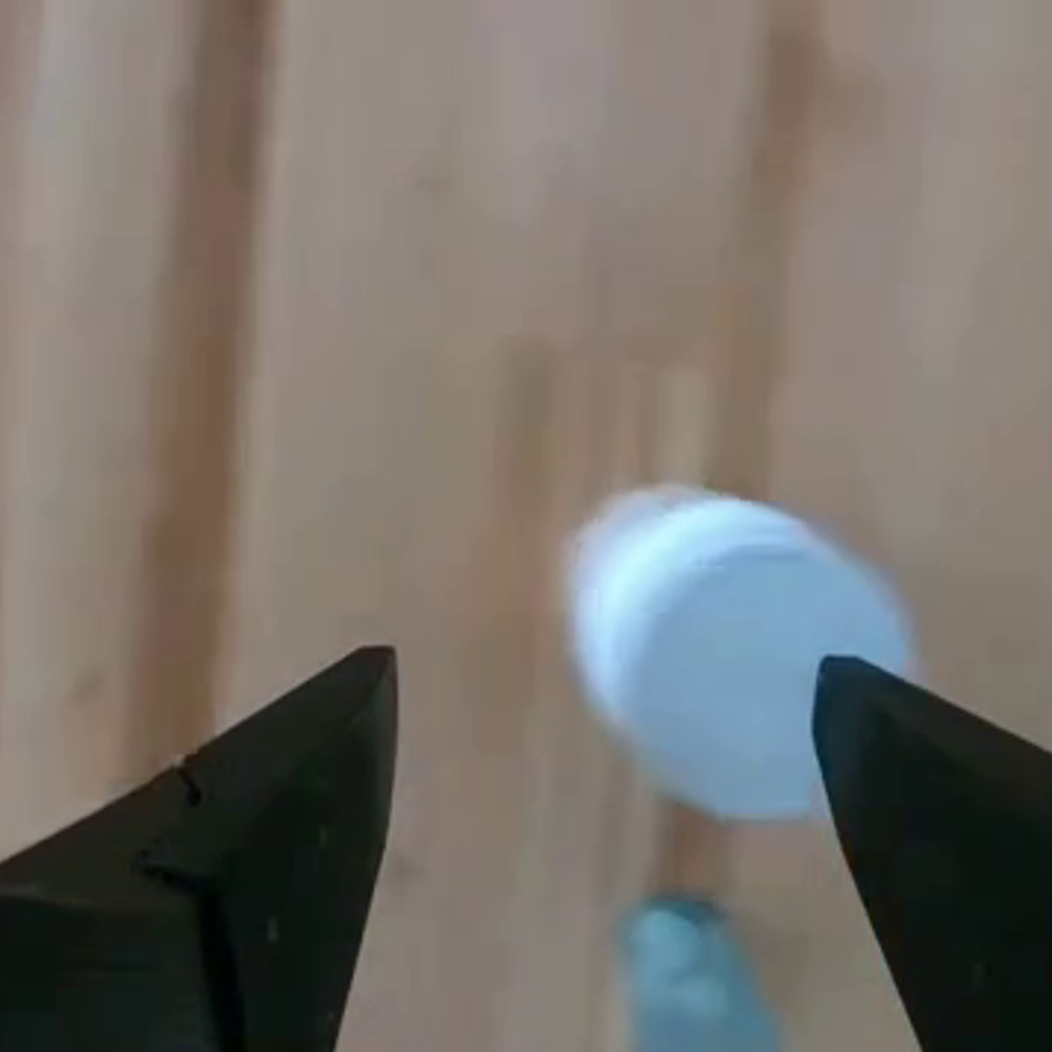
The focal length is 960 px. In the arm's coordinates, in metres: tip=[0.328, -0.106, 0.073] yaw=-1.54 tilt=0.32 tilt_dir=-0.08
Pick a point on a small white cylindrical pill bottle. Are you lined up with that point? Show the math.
Small white cylindrical pill bottle: pixel (735, 655)
Spot straight below the gripper: (597, 664)
Offset right in the picture ~ 0.020 m
Offset up in the picture ~ 0.001 m
Picture right, in the arm's axes = (cos(yaw), sin(yaw)) = (cos(-1.54), sin(-1.54)) = (0.031, -1.000)
Picture up, in the arm's axes = (-sin(yaw), cos(yaw)) = (1.000, 0.031)
Move = offset right * picture right + offset up * picture up = 0.020 * (0.031, -1.000) + 0.001 * (1.000, 0.031) = (0.002, -0.020) m
Goal = tip + move = (0.328, -0.106) + (0.002, -0.020) = (0.330, -0.126) m
Length of the move = sqrt(0.002**2 + (-0.020)**2) = 0.02010 m
Lined up (within 0.02 m)? 0.02010 >= 0.02, so no
